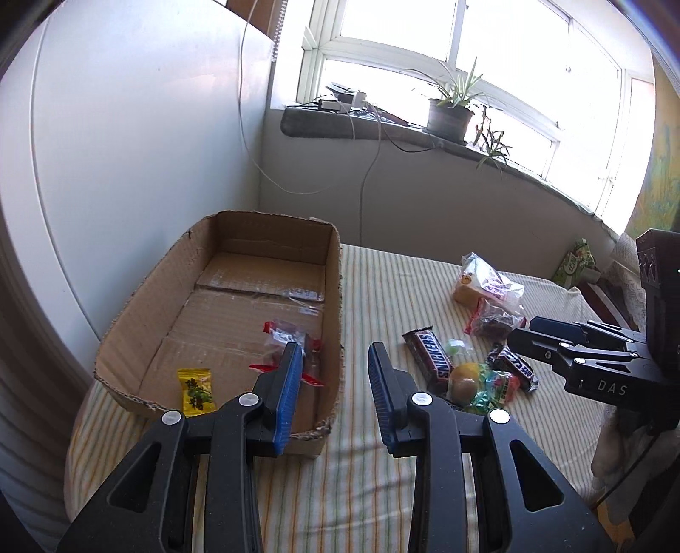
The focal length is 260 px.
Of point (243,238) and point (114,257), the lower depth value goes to point (114,257).
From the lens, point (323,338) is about 0.243 m away.
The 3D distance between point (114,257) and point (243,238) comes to 0.176 m.
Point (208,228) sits 0.305 m from the camera.
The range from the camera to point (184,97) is 0.240 m.
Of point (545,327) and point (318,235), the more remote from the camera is point (318,235).
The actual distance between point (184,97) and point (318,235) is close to 0.275 m.
